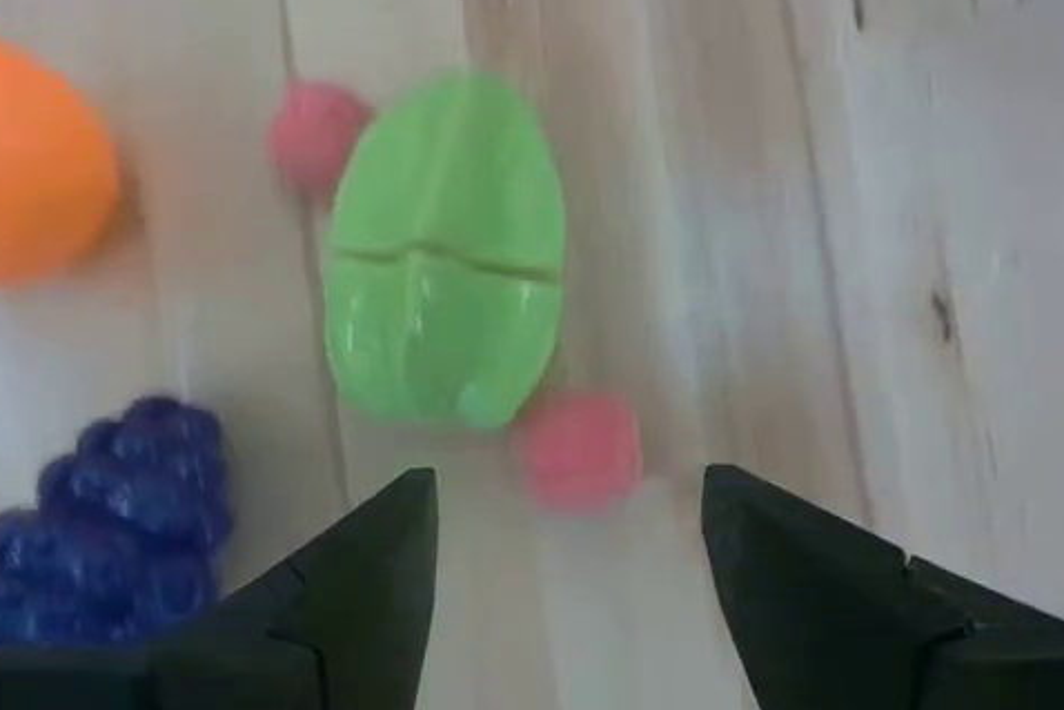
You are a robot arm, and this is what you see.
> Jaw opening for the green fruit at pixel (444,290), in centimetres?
About 4.7cm.
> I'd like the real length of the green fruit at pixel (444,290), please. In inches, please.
About 2.9in, I think.
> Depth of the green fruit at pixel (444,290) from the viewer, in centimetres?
Looks like 13.5cm.
